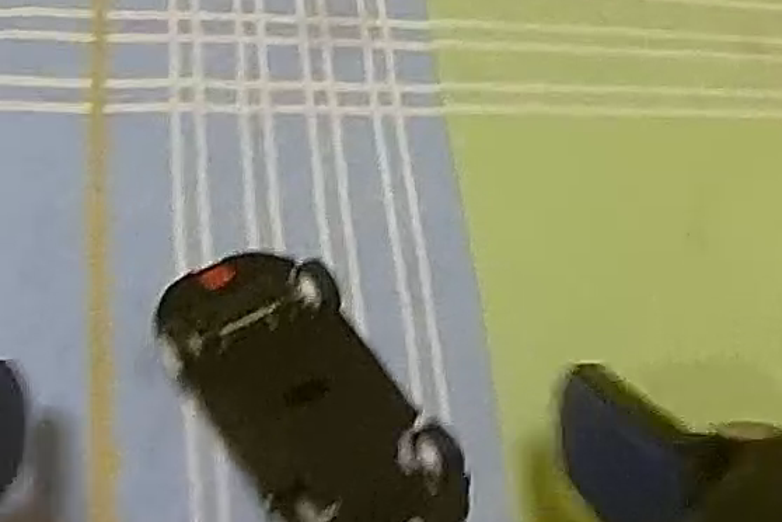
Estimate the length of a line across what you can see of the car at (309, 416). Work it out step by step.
Real size ≈ 3.1 cm
Edge pixels: (234, 466), (386, 367)
Apparent size = √((386 − 234)² + (466 − 367)²) = 181 px
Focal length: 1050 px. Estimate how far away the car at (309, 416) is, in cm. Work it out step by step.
Distance = focal length × real size / apparent size = 1050 × 3.1 / 181 = 18.0 cm
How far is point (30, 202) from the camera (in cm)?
20.2
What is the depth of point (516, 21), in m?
0.249
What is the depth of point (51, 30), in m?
0.223
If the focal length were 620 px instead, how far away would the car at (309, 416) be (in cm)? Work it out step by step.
Distance = focal length × real size / apparent size = 620 × 3.1 / 181 = 10.6 cm
